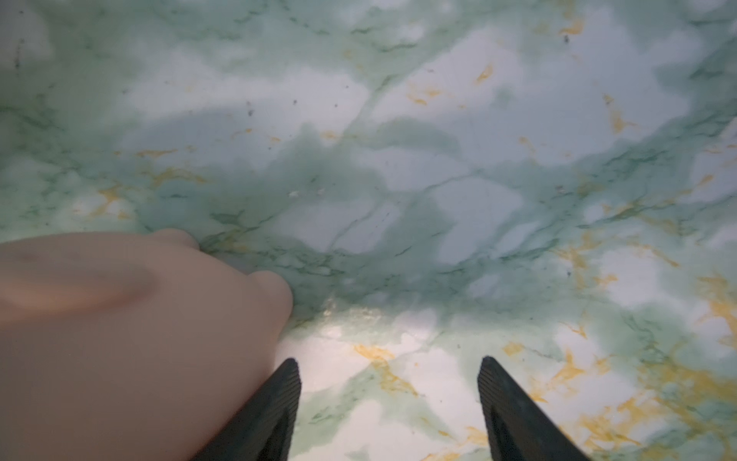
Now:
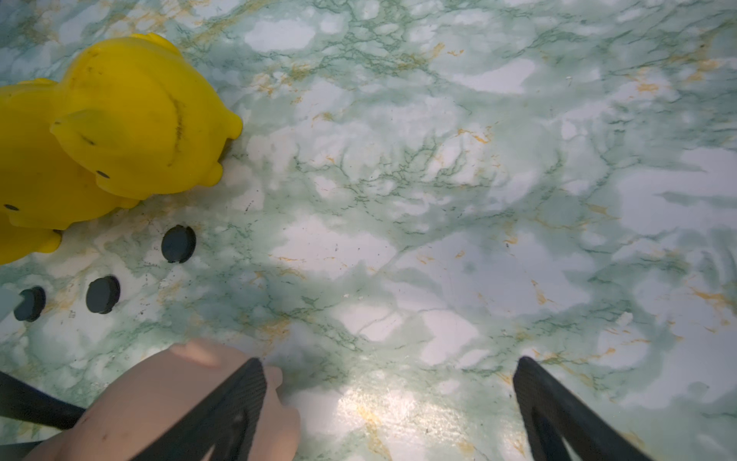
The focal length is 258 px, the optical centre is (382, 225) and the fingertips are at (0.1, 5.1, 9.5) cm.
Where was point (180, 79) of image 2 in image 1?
out of view
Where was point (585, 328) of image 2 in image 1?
[677, 155]
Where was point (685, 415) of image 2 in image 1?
out of view
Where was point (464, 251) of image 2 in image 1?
[492, 66]
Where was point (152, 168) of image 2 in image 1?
out of view
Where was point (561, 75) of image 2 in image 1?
out of view
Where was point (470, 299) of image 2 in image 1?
[508, 149]
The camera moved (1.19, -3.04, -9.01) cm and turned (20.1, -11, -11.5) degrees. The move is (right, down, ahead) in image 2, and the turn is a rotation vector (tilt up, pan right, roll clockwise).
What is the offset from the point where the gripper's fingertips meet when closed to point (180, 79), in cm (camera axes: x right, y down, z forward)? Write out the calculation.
Same point in image 1: out of view, so can't triangulate
Depth ≈ 20.0 cm
Right of the camera ≈ -15.8 cm
Down from the camera ≈ -10.6 cm
Offset = (right, down, depth) - fingertips = (-15.8, -10.6, 20.0) - (0.1, 5.1, 9.5) = (-15.9, -15.7, 10.5) cm
Would closing now pinch that exact spot? no
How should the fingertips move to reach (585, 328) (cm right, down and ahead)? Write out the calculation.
Same point in image 1: (677, 155)
Lens distortion: small
Without the rotation = (677, 155) rotated by (-20.1, 11, 11.5) degrees = (830, 325)
Shift in x = 830 - 585 = 245 px
Pixels from centre = 830 - 382 = 448 px
Depth = (focal length * move right - pixels from centre * move ahead) / shift = (258 * 1.19 - 448 * (-9.01)) / 245 = (307.02 - (-4036.48)) / 245 = 4343.5 / 245 = 17.7 cm
Right of the camera ≈ 13.9 cm
Down from the camera ≈ 6.6 cm
Offset = (right, down, depth) - fingertips = (13.9, 6.6, 17.7) - (0.1, 5.1, 9.5) = (13.8, 1.5, 8.2) cm
Would closing now pinch that exact spot? no
